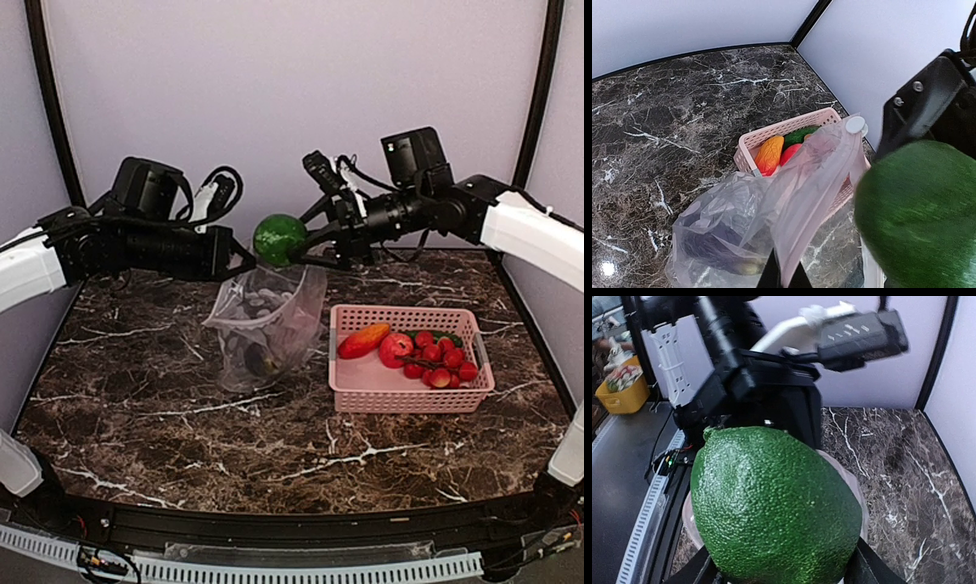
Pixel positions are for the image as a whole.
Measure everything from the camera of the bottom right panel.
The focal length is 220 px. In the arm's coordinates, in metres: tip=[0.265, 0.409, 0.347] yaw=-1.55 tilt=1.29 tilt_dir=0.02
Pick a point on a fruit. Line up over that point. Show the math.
Fruit: pixel (775, 507)
Spot straight below the gripper: (786, 541)
Gap right in the picture: about -0.004 m
Gap up in the picture: about -0.002 m
Picture right, in the arm's axes = (cos(yaw), sin(yaw)) = (cos(-1.55), sin(-1.55)) = (0.021, -1.000)
Picture up, in the arm's axes = (-sin(yaw), cos(yaw)) = (1.000, 0.021)
Move = gap right * picture right + gap up * picture up = -0.004 * (0.021, -1.000) + (-0.002) * (1.000, 0.021) = (-0.002, 0.004) m
Target = tip + move = (0.265, 0.409) + (-0.002, 0.004) = (0.263, 0.413) m
Length of the move = sqrt((-0.002)^2 + 0.004^2) = 0.004 m
Lined up before moving (within 0.02 m)? 0.004 < 0.02, so yes
